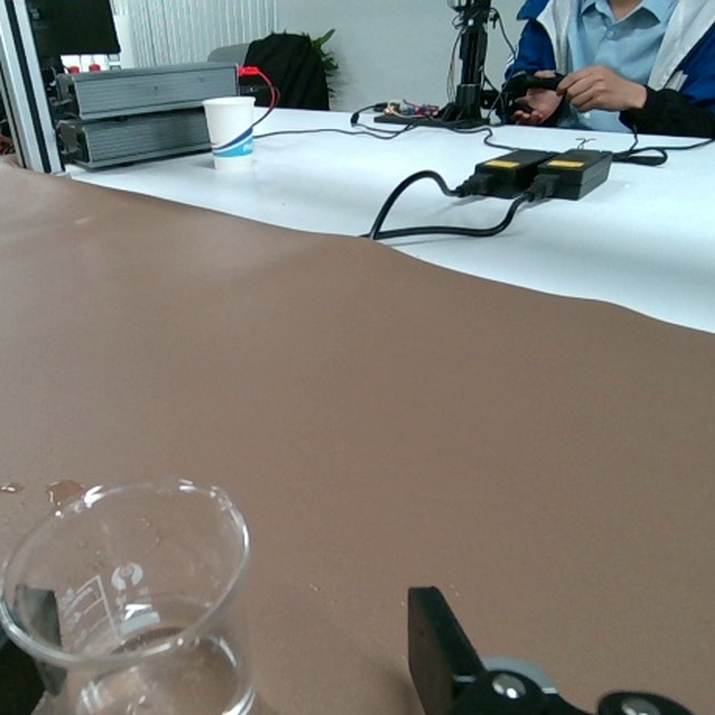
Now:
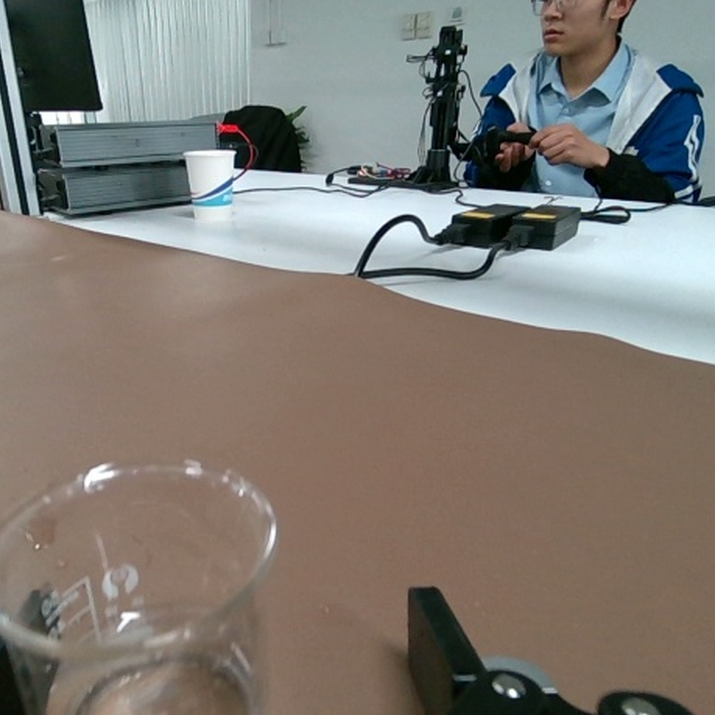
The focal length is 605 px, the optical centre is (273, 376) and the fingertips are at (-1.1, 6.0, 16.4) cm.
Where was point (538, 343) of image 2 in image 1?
[549, 312]
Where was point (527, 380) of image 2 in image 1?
[531, 354]
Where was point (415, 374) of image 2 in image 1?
[421, 348]
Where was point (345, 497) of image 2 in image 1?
[346, 481]
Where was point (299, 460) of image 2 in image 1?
[305, 443]
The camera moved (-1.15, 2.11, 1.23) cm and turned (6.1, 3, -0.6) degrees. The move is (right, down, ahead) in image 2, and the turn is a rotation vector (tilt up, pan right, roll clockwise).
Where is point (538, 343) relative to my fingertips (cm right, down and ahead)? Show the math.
Same point in image 1: (549, 312)
Lens distortion: small
With the camera's turn undone = (549, 312) rotated by (-6.1, -3, 0.6) degrees = (511, 380)
Shift in y = 380 - 343 = 37 px
Pixels from centre = 380 - 376 = 4 px
Depth = (focal length · move down - pixels from centre · move ahead) / shift = (605 · 2.11 - 4 · 1.23) / 37 = (1276.55 - 4.92) / 37 = 1271.63 / 37 = 34.4 cm
Right of the camera = (x - centre x) · depth / focal length = (538 - 273) · 34.4 / 605 = 15.1 cm
Down from the camera = (y - centre y) · depth / focal length = (343 - 376) · 34.4 / 605 = -1.9 cm
Offset = (right, down, depth) - fingertips = (15.1, -1.9, 34.4) - (-1.1, 6.0, 16.4) = (16.2, -7.9, 18.0) cm
Would closing now pinch that exact spot? no
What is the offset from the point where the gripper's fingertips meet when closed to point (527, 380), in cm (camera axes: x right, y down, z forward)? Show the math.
Same point in image 1: (531, 354)
Lens distortion: small
With the camera's turn undone = (531, 354) rotated by (-6.1, -3, 0.6) degrees = (495, 421)
Shift in y = 421 - 380 = 41 px
Pixels from centre = 421 - 376 = 45 px
Depth = (focal length · move down - pixels from centre · move ahead) / shift = (605 · 2.11 - 45 · 1.23) / 41 = (1276.55 - 55.35) / 41 = 1221.2 / 41 = 29.8 cm
Right of the camera = (x - centre x) · depth / focal length = (527 - 273) · 29.8 / 605 = 12.5 cm
Down from the camera = (y - centre y) · depth / focal length = (380 - 376) · 29.8 / 605 = 0.2 cm
Offset = (right, down, depth) - fingertips = (12.5, 0.2, 29.8) - (-1.1, 6.0, 16.4) = (13.6, -5.8, 13.4) cm
Would closing now pinch that exact spot? no
